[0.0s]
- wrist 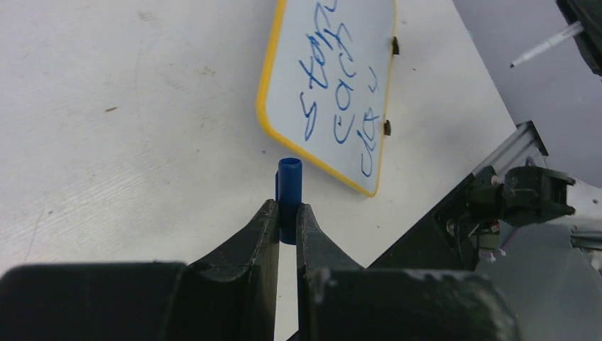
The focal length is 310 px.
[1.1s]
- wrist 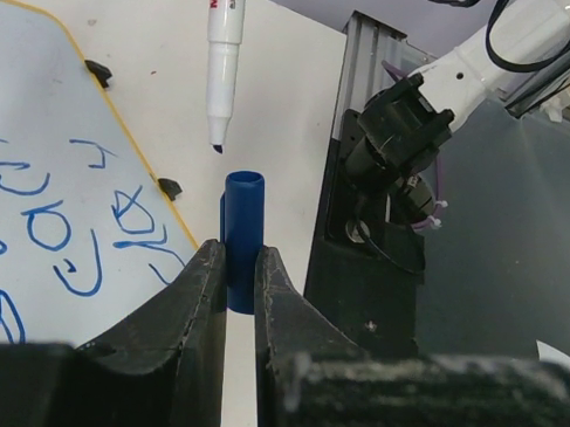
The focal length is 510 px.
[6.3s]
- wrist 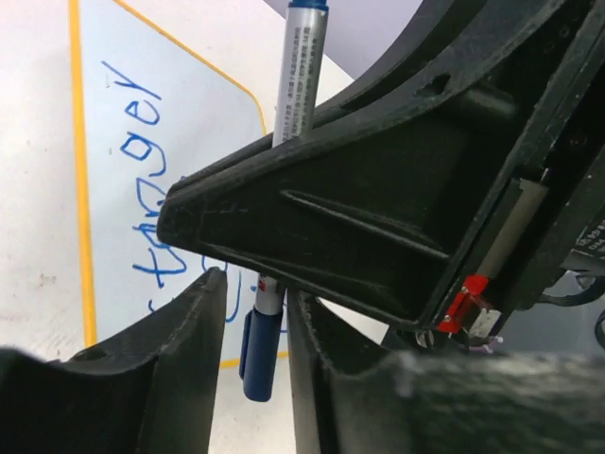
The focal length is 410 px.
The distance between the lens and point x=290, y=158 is eleven centimetres.
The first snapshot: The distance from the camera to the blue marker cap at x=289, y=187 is fourteen centimetres.
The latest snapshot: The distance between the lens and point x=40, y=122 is forty-five centimetres.
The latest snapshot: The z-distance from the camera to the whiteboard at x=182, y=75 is forty-three centimetres.
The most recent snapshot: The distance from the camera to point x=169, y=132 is thirty-eight centimetres.
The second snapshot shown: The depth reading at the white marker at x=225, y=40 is fourteen centimetres.
